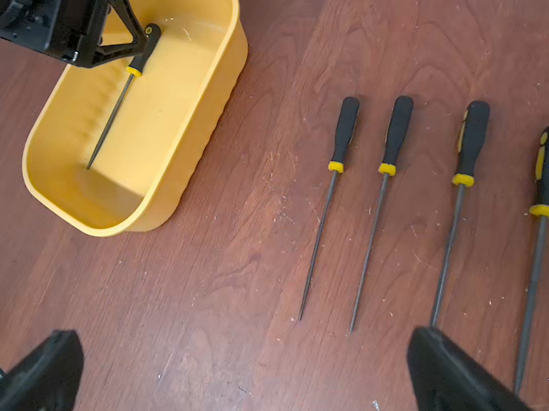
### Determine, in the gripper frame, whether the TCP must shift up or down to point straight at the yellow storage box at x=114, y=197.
Down

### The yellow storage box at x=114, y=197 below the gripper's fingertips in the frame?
No

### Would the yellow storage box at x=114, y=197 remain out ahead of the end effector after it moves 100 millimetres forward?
Yes

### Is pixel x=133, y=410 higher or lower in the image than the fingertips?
Lower

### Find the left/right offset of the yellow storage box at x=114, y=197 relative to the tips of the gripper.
Left 5.5 inches

